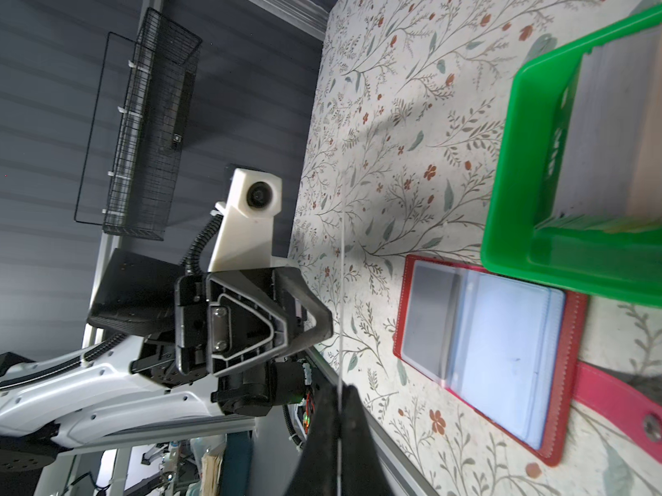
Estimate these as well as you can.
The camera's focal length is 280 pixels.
Pixel 564,421 is how far from the camera? I need it in centimeters. -> 16.3 cm.
From the camera's point of view, is pixel 332,368 or pixel 425,372 farther away? -> Pixel 332,368.
What's the camera depth reading for pixel 524,215? I need it in centimeters. -> 19.0 cm.
how much farther is pixel 129,234 compared to pixel 156,408
I need it in centimeters. -> 20.8 cm.
Distance of pixel 499,261 from the lens? I need it in centimeters. -> 18.1 cm.
I want to know how far pixel 332,368 is from pixel 156,408. I need it in centimeters. -> 24.1 cm.
